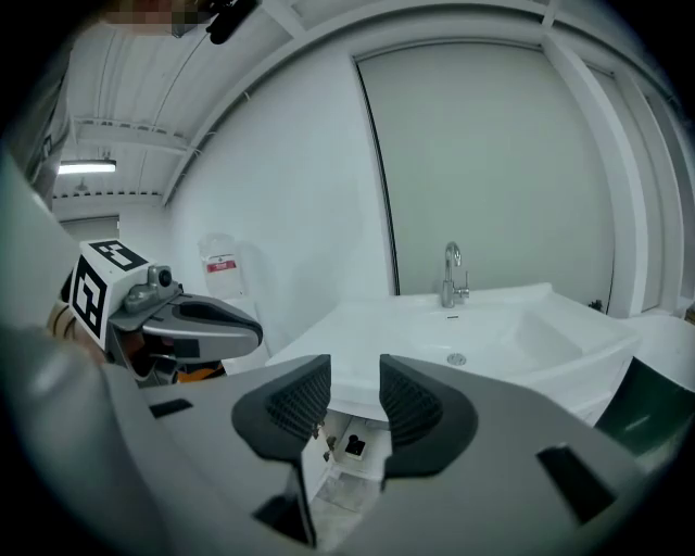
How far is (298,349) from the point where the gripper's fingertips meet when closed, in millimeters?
430

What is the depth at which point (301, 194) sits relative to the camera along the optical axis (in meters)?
0.863

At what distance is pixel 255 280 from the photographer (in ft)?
3.724

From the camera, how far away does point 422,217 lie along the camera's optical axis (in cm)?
77.0

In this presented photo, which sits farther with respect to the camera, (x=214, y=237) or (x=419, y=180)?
(x=214, y=237)

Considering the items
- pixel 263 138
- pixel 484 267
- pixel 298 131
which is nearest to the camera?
pixel 484 267

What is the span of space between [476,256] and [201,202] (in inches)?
100.04

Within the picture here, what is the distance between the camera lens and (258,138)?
0.935 m

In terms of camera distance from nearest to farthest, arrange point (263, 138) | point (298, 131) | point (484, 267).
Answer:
point (484, 267) < point (298, 131) < point (263, 138)

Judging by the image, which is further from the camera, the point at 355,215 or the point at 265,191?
the point at 265,191

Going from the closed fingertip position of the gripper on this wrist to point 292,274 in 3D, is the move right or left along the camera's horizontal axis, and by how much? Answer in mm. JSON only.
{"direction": "left", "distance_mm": 335}

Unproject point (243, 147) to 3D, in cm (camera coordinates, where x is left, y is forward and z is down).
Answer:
(86.7, 101.3, -107.1)

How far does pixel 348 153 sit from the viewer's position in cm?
72.2

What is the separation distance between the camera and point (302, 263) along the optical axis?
0.930 m

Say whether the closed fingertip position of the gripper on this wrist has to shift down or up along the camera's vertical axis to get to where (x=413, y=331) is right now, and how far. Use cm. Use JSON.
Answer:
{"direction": "down", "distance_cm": 15.5}

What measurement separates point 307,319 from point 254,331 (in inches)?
34.89

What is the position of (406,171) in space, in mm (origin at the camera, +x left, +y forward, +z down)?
(-305, 756, -558)

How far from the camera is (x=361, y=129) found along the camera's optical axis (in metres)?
0.675

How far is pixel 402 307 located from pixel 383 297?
0.114m

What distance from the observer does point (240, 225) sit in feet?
3.700

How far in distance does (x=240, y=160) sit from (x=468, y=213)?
5.440ft

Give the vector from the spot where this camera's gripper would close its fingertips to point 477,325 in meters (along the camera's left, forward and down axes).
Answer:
(-0.488, 0.406, 0.129)

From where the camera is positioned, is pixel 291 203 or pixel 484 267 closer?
pixel 484 267

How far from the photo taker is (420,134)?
68.6cm

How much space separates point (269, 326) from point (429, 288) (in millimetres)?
1125

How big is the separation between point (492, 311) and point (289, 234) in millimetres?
1077

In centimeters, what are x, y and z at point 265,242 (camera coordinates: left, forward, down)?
(56.4, 103.3, -23.0)
